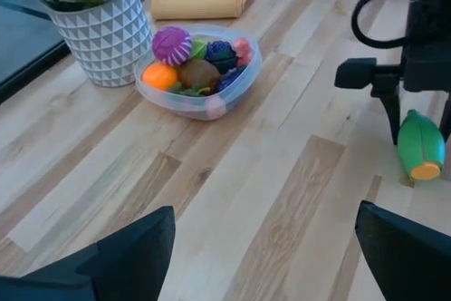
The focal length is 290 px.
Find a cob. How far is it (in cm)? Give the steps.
Pixel: (420, 144)
Endpoints: (421, 114), (421, 179)
Span in the image = 179 - 114 = 65 px
Actual span ~ 7.7 cm
Depth = focal length * actual span / span in the image = 290 * 7.7 / 65 = 34.4 cm
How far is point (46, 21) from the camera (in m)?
2.490
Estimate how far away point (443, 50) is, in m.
0.261
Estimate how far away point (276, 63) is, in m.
0.488
